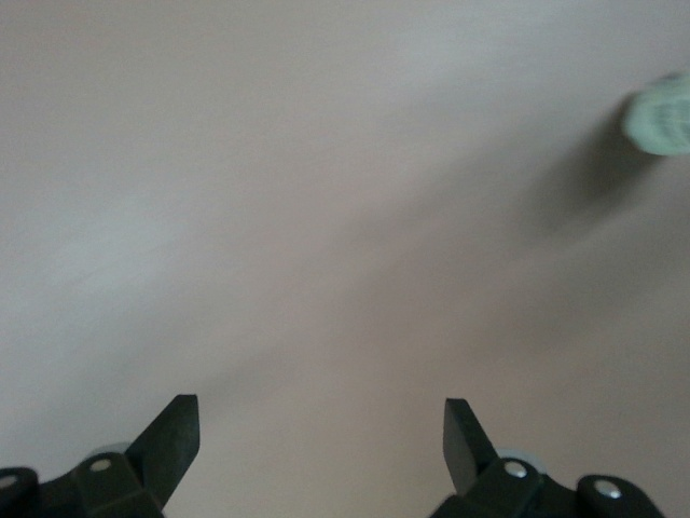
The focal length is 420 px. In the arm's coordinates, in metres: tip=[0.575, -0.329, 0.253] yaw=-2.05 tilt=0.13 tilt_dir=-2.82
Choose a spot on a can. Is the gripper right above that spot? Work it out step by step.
Can: at (660, 113)
Going straight down, the gripper lands at: (313, 281)
Error right in the image: about 0.336 m
Error up in the image: about 0.154 m
Image right, in the arm's axes = (cos(yaw), sin(yaw)) = (cos(-2.05), sin(-2.05)) = (-0.461, -0.887)
Image up, in the arm's axes = (-sin(yaw), cos(yaw)) = (0.887, -0.461)
Move = error right * image right + error up * image up = 0.336 * (-0.461, -0.887) + 0.154 * (0.887, -0.461) = (-0.018, -0.369) m
Target = tip + move = (0.575, -0.329) + (-0.018, -0.369) = (0.557, -0.698) m
Distance to move = sqrt((-0.018)^2 + (-0.369)^2) = 0.369 m
Lined up (within 0.02 m)? 0.369 >= 0.02, so no
